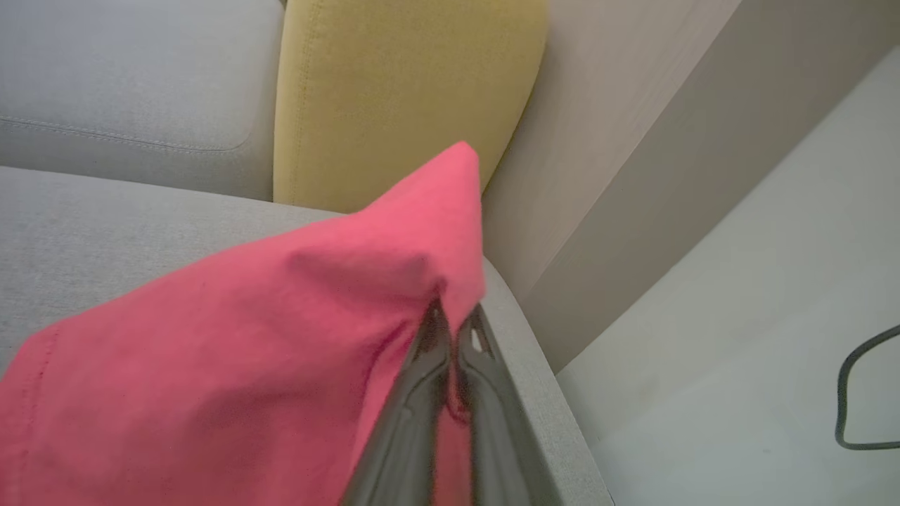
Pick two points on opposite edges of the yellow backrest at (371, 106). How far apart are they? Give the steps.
Actual span ≈ 31.7 cm
Edge pixels: (276, 106), (524, 106)
Span in pixels = 524 - 276 = 248 px
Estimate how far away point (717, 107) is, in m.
0.320
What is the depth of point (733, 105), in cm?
31.7
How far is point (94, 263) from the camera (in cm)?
24.1
